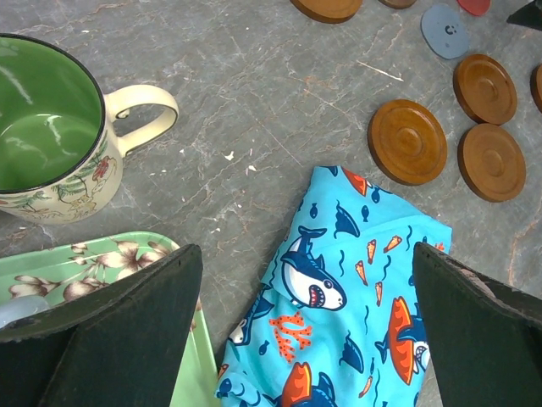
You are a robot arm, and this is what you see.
The glossy green-lined floral ceramic mug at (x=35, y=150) would end up on which side, right or left, if the picture were turned through 360°? Answer: Left
To push the glossy green-lined floral ceramic mug off the farther of the photo's left and right edges, which side of it do I poke, right or left? Answer: Left
